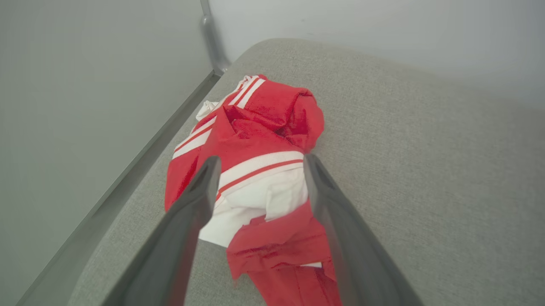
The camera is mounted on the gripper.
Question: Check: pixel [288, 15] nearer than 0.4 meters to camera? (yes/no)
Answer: No.

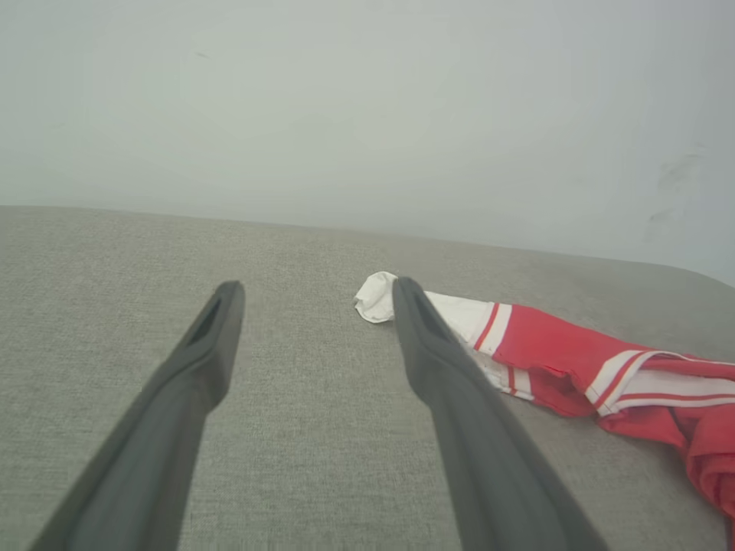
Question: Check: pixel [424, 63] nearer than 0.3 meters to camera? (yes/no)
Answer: No.

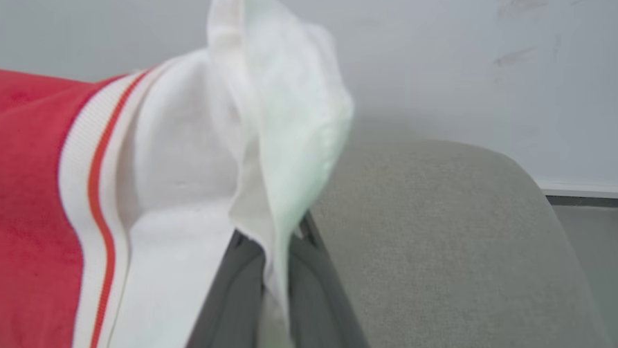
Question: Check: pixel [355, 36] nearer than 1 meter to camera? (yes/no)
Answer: Yes.

